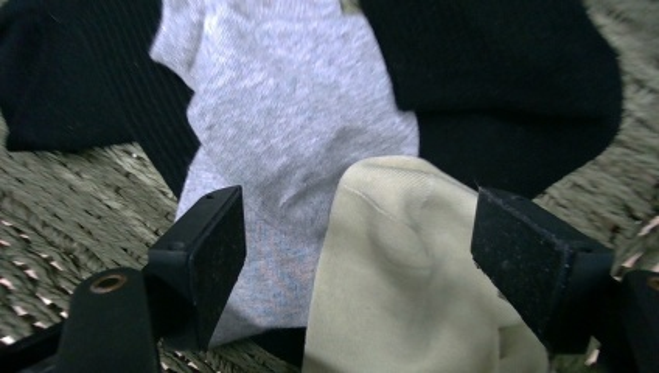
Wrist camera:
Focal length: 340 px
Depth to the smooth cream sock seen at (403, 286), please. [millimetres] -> 126mm
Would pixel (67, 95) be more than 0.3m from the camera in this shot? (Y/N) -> N
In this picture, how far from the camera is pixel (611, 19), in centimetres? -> 13cm
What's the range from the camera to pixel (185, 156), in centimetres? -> 14cm
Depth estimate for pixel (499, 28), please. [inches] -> 5in
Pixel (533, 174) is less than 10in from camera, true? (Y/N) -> Y
